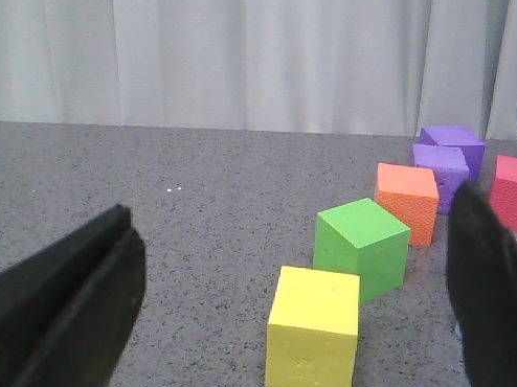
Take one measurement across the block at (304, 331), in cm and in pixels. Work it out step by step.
Actual span ≈ 6.0 cm
Edge pixels: (267, 327), (357, 339)
Apparent span = sqrt((357 - 267)^2 + (339 - 327)^2) = 91 px
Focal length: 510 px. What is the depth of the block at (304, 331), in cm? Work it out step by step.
Depth = focal length * actual span / apparent span = 510 * 6.0 / 91 = 33.6 cm
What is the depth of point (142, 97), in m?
0.76
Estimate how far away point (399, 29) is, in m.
0.73
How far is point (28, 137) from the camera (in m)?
0.72
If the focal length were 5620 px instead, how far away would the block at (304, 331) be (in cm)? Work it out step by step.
Depth = focal length * actual span / apparent span = 5620 * 6.0 / 91 = 370.5 cm
